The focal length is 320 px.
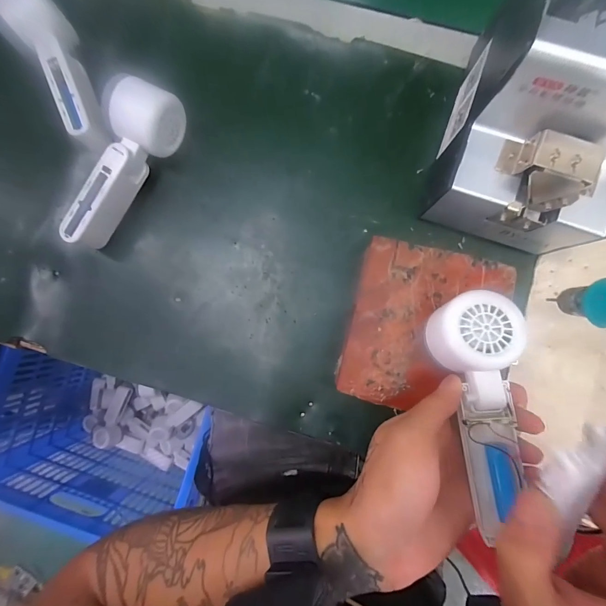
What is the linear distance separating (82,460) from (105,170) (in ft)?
2.581

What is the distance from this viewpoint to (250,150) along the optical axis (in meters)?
0.334

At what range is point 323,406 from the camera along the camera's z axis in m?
0.317

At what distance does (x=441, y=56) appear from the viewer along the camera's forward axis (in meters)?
0.327

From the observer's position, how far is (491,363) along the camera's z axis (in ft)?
0.708

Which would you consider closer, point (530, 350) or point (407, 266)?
point (407, 266)

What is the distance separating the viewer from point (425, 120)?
0.327m

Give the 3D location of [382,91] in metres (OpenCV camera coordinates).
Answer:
(0.082, -0.218, 0.328)

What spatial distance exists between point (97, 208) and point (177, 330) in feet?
0.441

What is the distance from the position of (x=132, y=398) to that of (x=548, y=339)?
929 mm

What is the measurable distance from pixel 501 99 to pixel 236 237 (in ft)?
0.827

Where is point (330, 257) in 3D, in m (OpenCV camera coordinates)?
(0.028, -0.047, 0.323)

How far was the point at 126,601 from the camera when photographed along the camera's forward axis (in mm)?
230

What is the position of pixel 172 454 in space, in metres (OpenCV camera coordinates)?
(-0.352, 0.410, 0.859)

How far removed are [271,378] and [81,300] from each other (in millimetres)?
208

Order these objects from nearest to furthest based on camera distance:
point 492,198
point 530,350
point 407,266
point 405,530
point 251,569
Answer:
point 405,530, point 251,569, point 492,198, point 407,266, point 530,350

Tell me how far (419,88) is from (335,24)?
0.110 metres

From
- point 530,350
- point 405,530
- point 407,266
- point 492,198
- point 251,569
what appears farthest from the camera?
point 530,350

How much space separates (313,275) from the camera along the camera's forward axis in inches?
12.76

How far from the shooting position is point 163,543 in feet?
0.798

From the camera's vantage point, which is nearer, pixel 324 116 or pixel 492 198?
pixel 492 198

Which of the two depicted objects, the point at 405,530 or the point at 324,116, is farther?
the point at 324,116

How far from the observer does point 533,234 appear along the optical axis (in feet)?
0.924
